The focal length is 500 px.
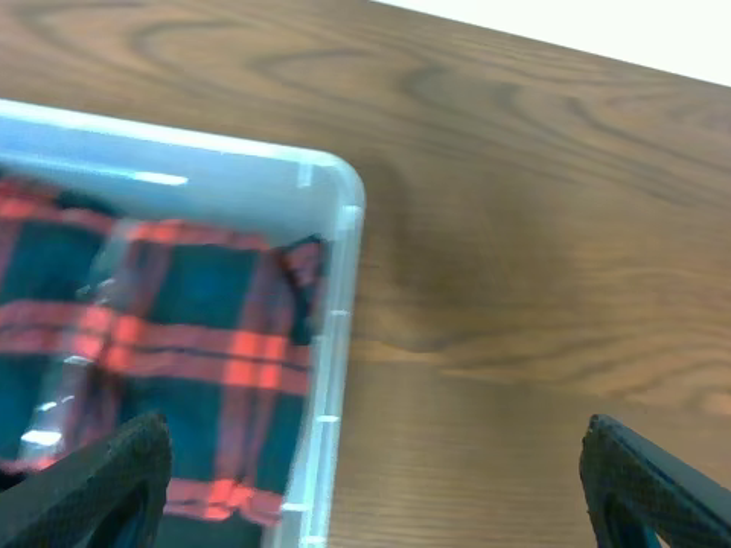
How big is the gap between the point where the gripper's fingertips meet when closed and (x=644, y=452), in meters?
0.047

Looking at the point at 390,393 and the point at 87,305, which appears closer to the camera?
the point at 87,305

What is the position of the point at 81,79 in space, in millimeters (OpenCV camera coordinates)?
(-236, -161, 411)

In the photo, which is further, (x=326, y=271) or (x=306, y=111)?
(x=306, y=111)

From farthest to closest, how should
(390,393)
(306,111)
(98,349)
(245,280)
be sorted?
(306,111), (390,393), (245,280), (98,349)

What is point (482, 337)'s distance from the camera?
39.5cm

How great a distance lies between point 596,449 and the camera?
90 mm

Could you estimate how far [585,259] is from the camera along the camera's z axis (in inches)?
17.01

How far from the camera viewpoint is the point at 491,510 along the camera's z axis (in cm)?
35.5

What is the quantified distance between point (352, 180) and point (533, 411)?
0.787 feet

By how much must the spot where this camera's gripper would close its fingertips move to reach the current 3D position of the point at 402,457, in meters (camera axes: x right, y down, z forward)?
(0.026, 0.098, 0.262)

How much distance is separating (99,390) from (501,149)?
1.227 ft

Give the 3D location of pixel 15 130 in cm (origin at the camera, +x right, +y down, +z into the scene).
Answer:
(-18.6, -7.7, 26.5)

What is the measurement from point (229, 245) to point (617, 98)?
0.429m

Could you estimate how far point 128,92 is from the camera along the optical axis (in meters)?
0.414

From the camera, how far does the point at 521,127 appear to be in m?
0.466

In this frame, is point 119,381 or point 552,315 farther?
point 552,315

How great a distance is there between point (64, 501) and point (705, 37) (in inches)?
24.01

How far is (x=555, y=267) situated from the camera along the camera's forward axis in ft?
1.394

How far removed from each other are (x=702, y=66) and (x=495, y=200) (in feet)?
0.955

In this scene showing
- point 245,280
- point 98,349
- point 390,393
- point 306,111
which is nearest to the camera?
point 98,349

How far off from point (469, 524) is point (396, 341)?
14.0 cm

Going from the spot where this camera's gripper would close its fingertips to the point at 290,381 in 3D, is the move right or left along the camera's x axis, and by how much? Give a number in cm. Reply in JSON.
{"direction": "left", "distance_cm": 4.1}

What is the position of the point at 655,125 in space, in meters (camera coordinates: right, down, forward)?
(0.295, -0.151, 0.493)

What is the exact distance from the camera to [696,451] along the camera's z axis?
0.392 m

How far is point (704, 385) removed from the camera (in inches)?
16.19

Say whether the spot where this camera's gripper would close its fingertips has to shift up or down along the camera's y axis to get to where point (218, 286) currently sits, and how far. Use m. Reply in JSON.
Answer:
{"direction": "up", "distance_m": 0.027}
